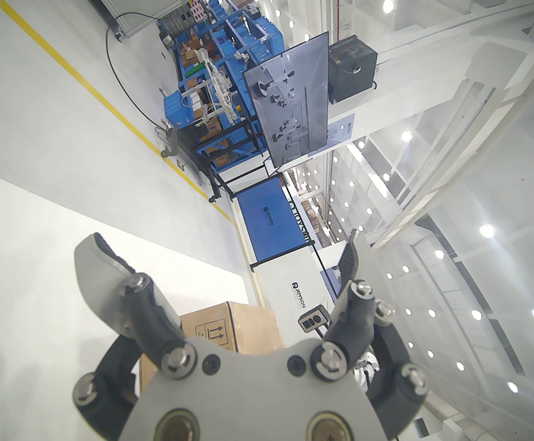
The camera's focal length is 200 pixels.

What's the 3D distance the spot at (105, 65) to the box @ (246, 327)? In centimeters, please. Around 244 centimetres.
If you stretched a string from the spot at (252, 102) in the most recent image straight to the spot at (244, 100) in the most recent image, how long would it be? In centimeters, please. Around 123 centimetres.
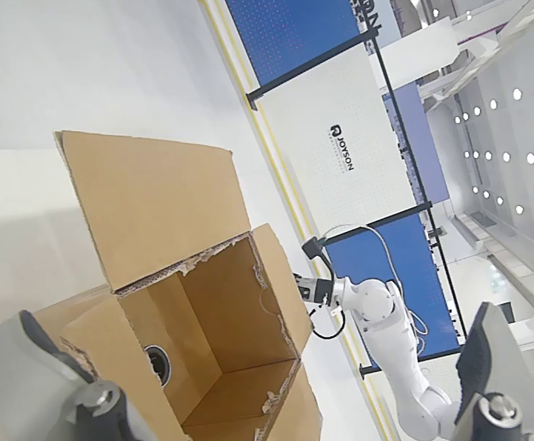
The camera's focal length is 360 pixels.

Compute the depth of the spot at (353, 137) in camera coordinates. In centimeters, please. Around 305 centimetres.
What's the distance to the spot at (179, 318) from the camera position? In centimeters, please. Around 57 centimetres.
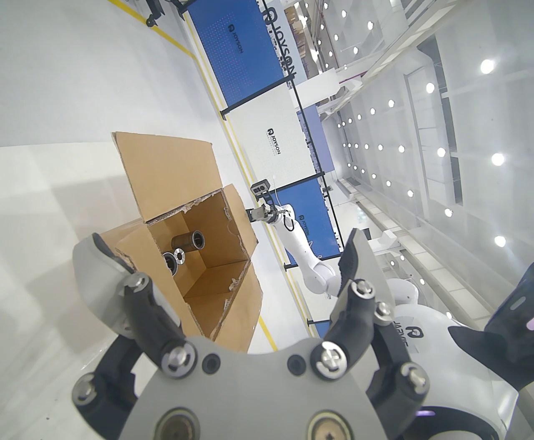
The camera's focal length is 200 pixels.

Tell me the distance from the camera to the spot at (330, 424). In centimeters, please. Around 5 centimetres.
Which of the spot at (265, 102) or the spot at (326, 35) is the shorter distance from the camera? The spot at (265, 102).
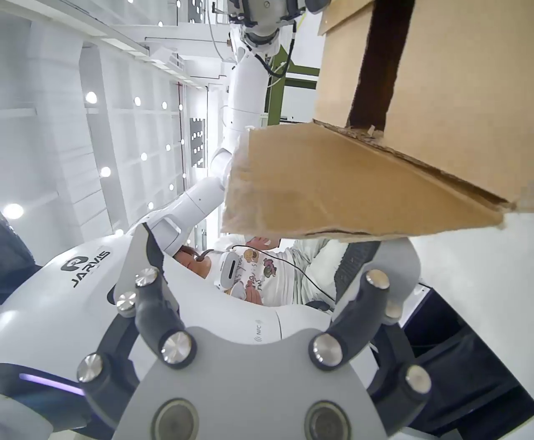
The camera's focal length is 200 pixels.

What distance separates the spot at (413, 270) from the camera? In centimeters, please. Around 7 centimetres.
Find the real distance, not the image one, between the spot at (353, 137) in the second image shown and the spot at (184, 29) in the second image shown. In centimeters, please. Around 143 centimetres.
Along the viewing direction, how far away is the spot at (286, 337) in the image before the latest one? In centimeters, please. Around 301 centimetres.
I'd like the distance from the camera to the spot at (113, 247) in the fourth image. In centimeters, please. Around 32 centimetres.
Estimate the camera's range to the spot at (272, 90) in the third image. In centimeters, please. Around 272 centimetres.
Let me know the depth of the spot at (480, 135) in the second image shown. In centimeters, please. Around 720 centimetres.
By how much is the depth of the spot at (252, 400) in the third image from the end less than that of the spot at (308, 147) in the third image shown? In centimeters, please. 244 centimetres.
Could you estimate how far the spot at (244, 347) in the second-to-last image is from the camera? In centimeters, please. Around 42 centimetres.
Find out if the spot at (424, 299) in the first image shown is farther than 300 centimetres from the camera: Yes.
